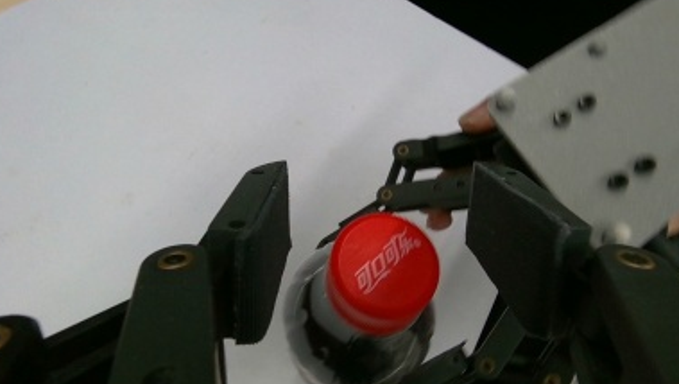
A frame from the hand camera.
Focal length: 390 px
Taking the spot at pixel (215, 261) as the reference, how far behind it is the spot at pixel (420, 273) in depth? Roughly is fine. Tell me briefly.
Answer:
1 in more distance.
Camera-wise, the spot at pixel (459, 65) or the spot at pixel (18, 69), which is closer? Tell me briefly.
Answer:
It's the spot at pixel (18, 69).
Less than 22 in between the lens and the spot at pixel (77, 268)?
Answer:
yes
